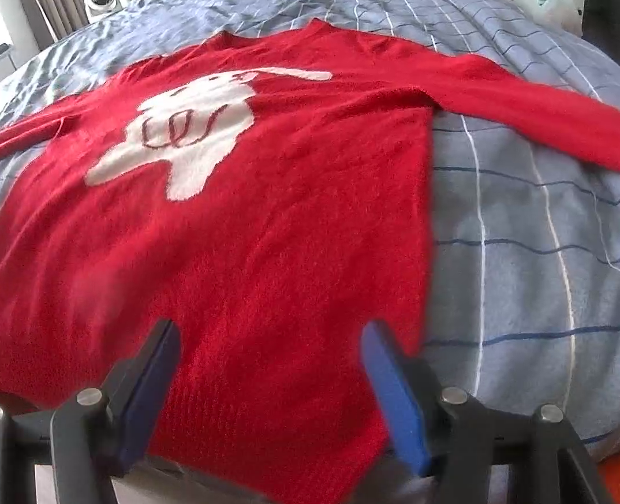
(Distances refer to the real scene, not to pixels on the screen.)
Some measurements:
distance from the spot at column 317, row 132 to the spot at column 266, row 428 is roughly 6.8 inches
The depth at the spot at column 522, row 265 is 5.9 inches.
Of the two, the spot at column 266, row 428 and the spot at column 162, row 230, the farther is the spot at column 162, row 230.
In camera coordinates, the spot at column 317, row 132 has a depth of 8.6 inches.
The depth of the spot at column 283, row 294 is 6.2 inches.
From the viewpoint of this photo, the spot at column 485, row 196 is 7.0 inches away.
